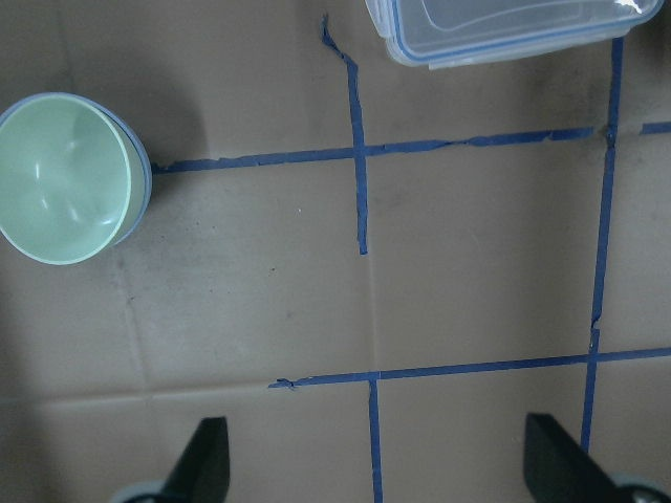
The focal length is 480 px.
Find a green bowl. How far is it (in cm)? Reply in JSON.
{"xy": [76, 175], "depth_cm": 44.7}
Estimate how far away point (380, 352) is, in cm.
51.6
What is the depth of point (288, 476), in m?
0.559
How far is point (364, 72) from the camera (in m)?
0.437
